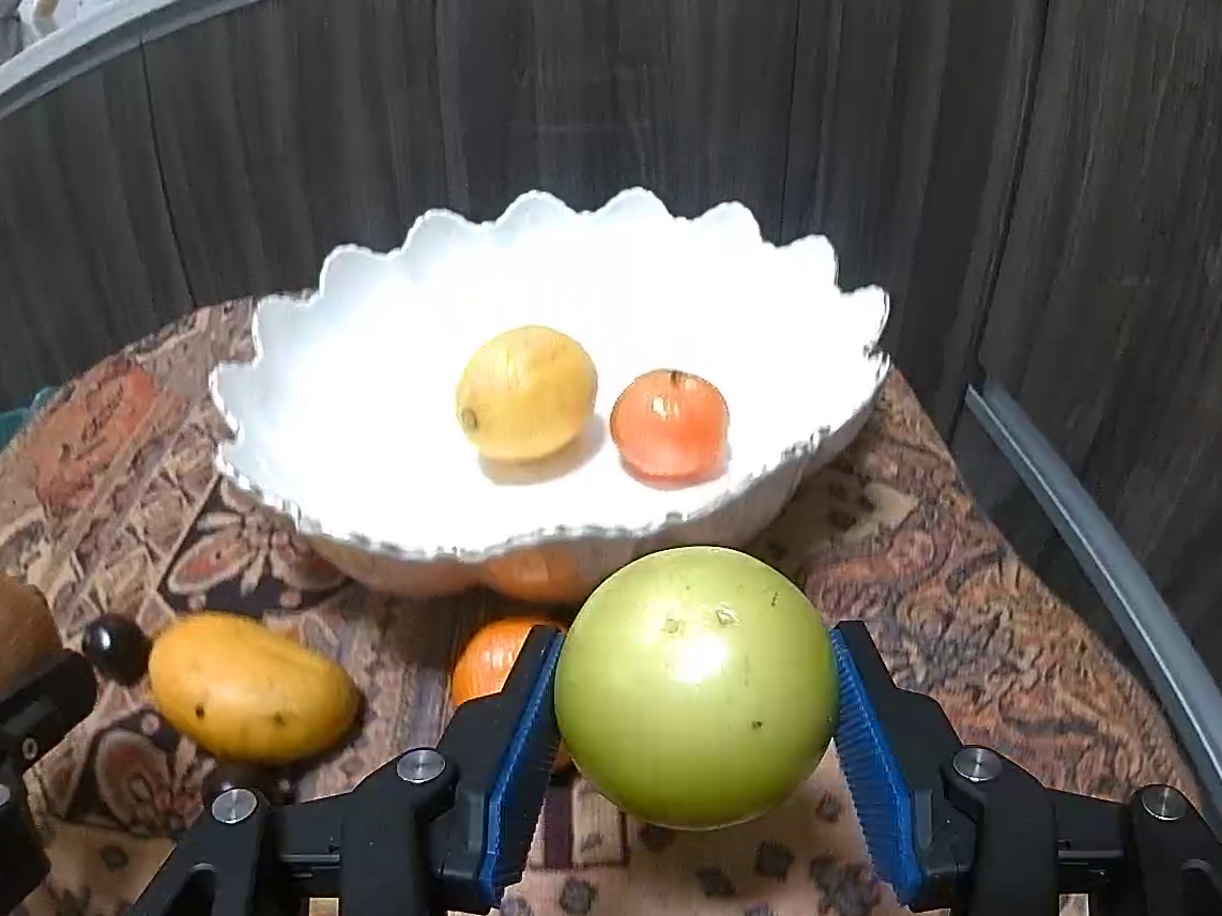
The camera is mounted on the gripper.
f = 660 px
**Would the small orange at (671, 416) go between two walls 100 mm apart?**
yes

**Which of the yellow fruit at (528, 387) and the green apple at (694, 676) is at the greater distance from the camera? Tell me briefly.**
The yellow fruit lies farther out.

**i wonder if the yellow fruit at (528, 387) is wider than 100 mm**
no

**please estimate depth for the small orange at (671, 416)
Tell me briefly.**
It's 247 mm away.

